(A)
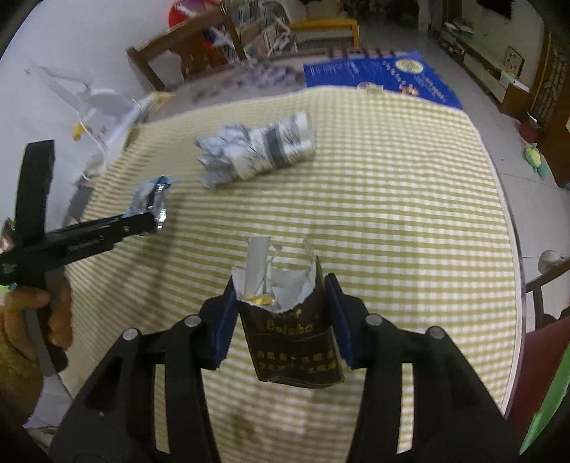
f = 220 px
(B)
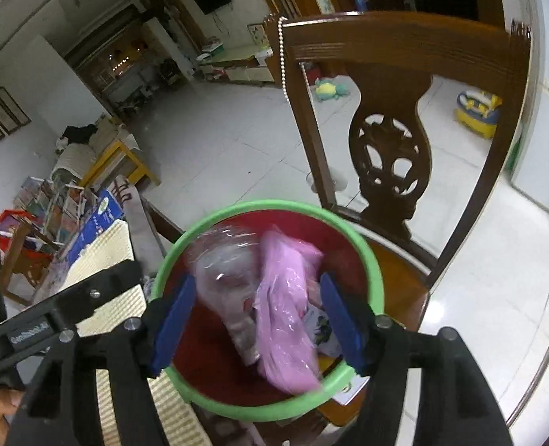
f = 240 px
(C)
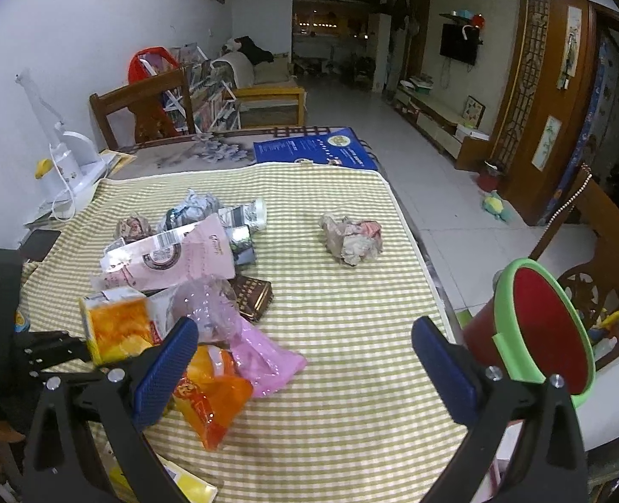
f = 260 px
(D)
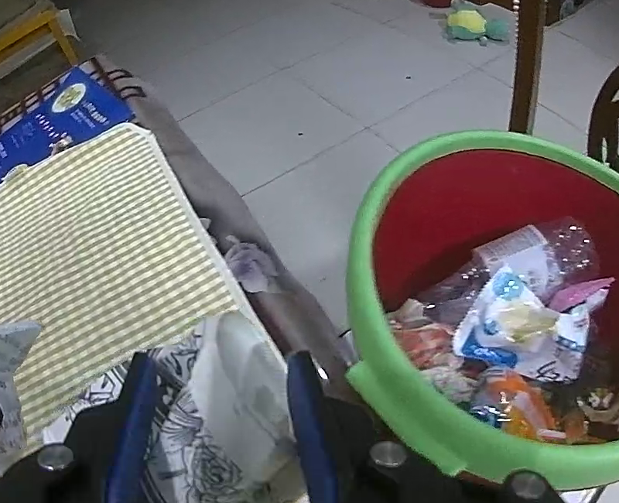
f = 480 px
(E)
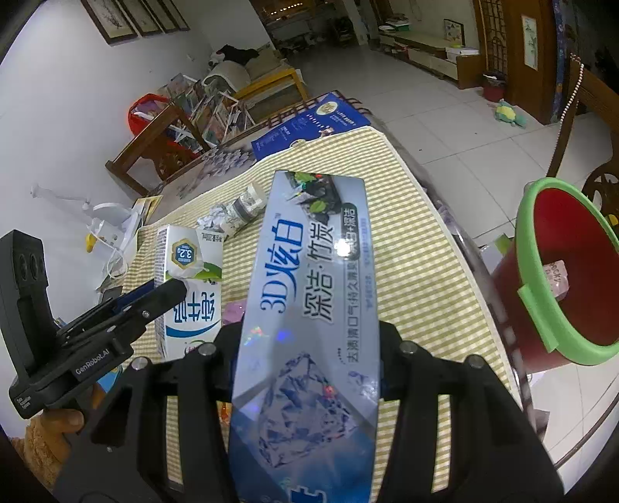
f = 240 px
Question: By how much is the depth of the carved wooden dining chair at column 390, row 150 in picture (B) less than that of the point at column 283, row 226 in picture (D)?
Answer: 102.5cm

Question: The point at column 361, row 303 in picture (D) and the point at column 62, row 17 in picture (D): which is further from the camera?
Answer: The point at column 62, row 17 in picture (D)

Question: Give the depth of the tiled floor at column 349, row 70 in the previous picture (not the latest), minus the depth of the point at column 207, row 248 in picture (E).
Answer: 166.6cm

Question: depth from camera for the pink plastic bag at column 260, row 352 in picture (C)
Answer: 23.3cm

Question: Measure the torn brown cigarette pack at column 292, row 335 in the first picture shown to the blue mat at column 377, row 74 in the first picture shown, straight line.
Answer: 40.2cm

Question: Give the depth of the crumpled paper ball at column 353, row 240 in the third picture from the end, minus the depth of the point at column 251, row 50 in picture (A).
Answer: -53.5cm

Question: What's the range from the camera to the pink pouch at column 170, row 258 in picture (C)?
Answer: 24.9cm

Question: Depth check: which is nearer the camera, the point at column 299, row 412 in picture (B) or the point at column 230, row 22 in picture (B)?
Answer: The point at column 299, row 412 in picture (B)

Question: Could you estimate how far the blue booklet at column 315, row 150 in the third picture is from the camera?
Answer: 57.5cm

